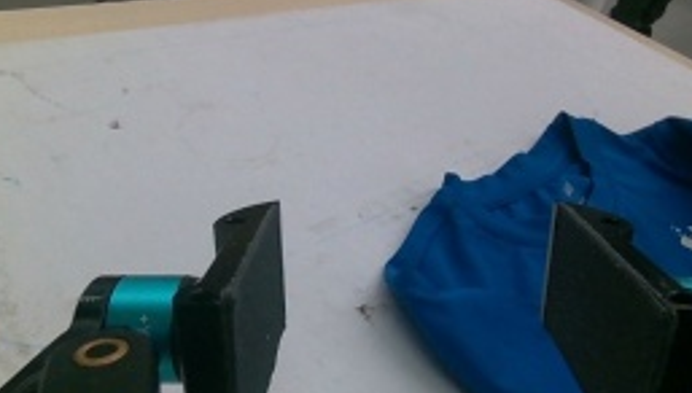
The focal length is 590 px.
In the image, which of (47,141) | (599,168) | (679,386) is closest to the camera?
(679,386)

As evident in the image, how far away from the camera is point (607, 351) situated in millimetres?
86

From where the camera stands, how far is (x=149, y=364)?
0.217 feet

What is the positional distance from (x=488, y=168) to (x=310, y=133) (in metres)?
0.103

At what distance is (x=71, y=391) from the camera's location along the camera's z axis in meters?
0.061

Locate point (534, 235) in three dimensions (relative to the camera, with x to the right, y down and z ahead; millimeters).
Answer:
(91, 19, 279)

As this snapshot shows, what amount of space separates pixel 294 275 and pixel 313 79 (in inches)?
6.76

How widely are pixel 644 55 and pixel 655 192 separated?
0.895ft

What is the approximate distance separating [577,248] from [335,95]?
277mm

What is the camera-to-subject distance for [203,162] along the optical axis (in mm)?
282

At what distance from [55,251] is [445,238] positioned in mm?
161

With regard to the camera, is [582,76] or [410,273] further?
[582,76]

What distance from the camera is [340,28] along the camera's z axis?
1.459ft

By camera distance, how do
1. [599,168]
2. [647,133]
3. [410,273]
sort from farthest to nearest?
[647,133], [599,168], [410,273]

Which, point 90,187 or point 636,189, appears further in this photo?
point 636,189

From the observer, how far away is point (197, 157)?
0.934 feet

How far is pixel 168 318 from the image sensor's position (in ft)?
0.258

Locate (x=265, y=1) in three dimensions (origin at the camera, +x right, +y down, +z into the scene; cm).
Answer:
(-6.0, -14.7, 45.6)

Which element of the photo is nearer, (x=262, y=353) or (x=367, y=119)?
(x=262, y=353)

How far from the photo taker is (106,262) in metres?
0.222

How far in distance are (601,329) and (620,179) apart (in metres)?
0.291

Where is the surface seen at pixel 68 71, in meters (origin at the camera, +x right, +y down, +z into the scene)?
(-0.148, -0.066, 0.321)

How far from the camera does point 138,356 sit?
0.067m
